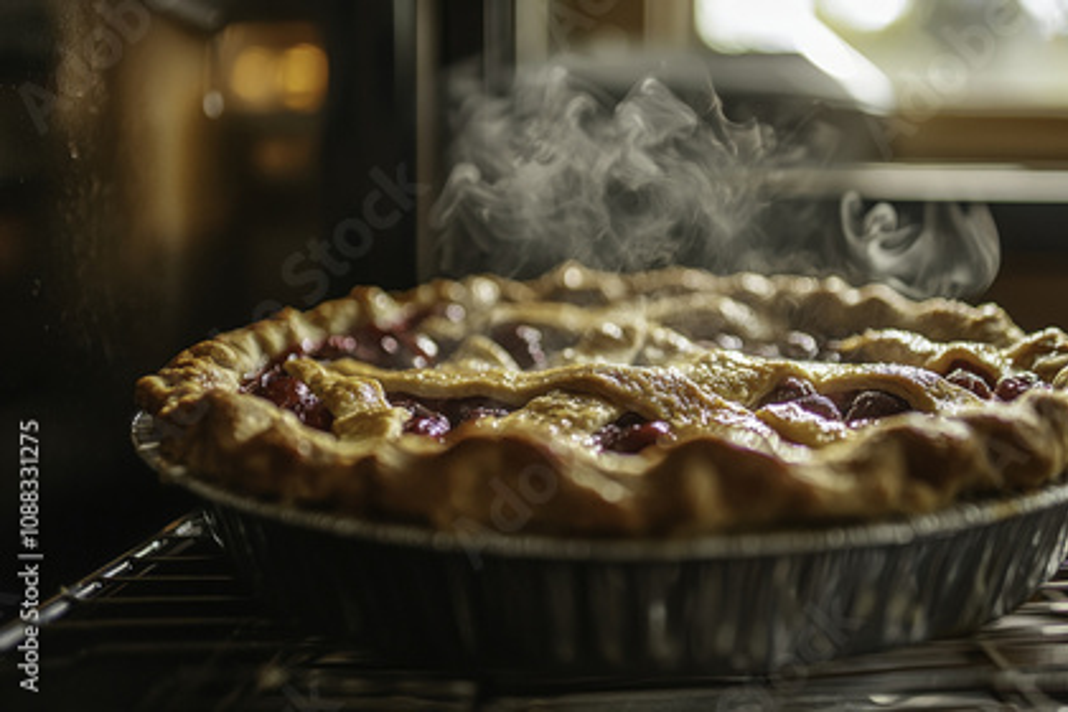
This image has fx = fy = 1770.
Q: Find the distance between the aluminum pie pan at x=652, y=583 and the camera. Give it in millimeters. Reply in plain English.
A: I'd estimate 380 millimetres.
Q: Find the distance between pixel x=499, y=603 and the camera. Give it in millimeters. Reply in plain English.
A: I'd estimate 386 millimetres.
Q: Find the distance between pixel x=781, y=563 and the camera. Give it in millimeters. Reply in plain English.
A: I'd estimate 381 millimetres.
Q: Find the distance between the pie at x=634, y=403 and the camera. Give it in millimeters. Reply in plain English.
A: I'd estimate 459 millimetres.
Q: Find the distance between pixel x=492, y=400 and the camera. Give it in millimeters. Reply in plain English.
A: I'd estimate 483 millimetres.
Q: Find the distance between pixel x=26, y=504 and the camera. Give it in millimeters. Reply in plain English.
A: I'd estimate 437 millimetres.
